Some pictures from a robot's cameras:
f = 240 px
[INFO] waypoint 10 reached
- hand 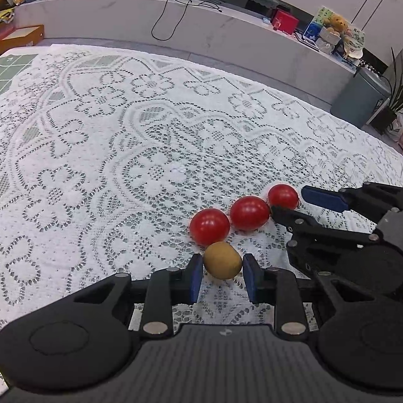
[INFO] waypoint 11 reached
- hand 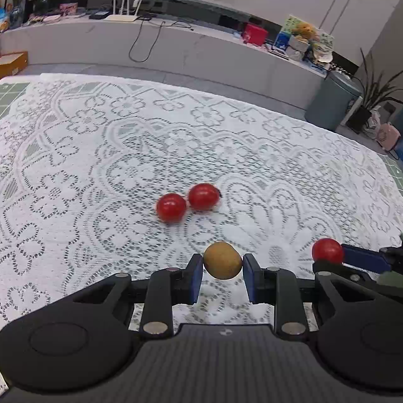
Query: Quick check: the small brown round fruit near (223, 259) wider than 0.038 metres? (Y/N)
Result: N.
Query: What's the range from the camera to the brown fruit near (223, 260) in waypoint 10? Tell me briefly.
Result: About 0.146 metres from the camera.
